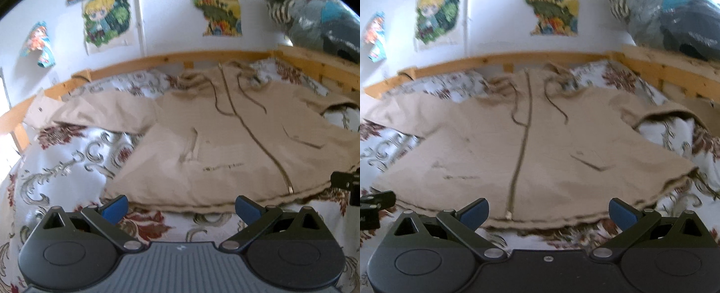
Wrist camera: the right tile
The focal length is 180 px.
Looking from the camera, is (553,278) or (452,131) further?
(452,131)

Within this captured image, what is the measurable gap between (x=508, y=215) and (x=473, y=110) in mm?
461

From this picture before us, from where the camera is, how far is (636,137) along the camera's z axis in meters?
0.373

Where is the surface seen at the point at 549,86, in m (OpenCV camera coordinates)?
(0.030, -0.202, 0.610)

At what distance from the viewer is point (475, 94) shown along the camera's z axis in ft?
2.374

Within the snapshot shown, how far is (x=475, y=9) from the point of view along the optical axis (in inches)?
26.83

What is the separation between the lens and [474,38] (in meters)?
0.755

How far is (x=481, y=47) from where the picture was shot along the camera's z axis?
78.3 centimetres

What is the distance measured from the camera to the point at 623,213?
99 millimetres

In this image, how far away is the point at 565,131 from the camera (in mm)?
489

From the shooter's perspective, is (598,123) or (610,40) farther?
(610,40)

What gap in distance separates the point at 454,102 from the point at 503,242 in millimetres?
579

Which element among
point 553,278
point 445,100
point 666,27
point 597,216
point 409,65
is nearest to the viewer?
point 553,278

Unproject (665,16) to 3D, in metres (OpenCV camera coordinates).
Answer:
(0.385, -0.419, 0.373)

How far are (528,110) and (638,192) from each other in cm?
43.1

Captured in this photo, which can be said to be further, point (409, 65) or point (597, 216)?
point (409, 65)

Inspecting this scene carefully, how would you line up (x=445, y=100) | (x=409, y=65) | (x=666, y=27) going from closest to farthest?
1. (x=666, y=27)
2. (x=445, y=100)
3. (x=409, y=65)

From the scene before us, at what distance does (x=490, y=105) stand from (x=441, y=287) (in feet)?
2.104

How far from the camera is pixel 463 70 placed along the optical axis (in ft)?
2.508

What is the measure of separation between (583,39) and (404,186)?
940 mm

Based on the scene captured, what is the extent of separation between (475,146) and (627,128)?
36.4 centimetres

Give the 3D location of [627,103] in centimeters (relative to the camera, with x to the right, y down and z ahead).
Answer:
(27.3, -14.0, 53.0)

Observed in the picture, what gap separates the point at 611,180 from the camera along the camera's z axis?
28.7 centimetres
